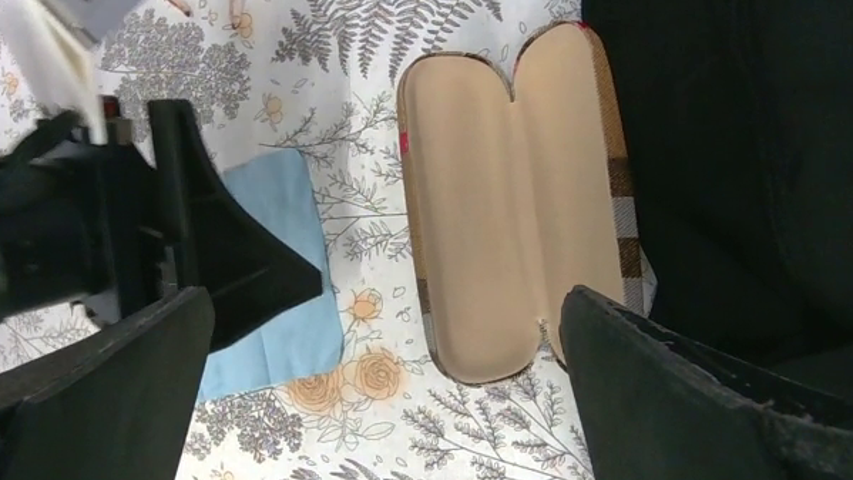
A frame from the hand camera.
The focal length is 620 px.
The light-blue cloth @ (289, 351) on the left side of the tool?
Yes.

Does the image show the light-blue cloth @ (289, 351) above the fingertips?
No.

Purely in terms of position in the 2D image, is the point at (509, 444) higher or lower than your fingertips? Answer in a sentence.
The point at (509, 444) is lower in the 2D image.

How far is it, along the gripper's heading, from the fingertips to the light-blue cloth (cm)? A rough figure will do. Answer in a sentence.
Moving straight along its axis, the tool tip reaches the level of the light-blue cloth after 9 centimetres.

